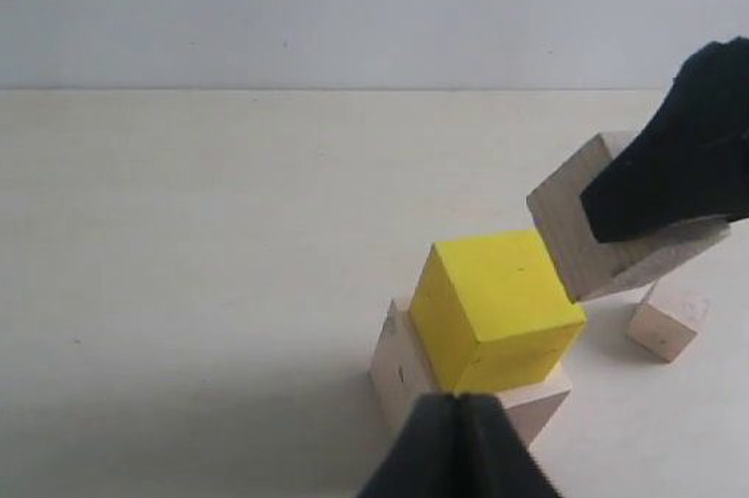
(1) Find the true width of the tiny pale wooden cube at pixel (669, 318). No need to be exact.
Solution: 4 centimeters
(2) How far does the tiny pale wooden cube at pixel (669, 318) lie from the point of view of this shot? No need to be exact.
Solution: 51 centimeters
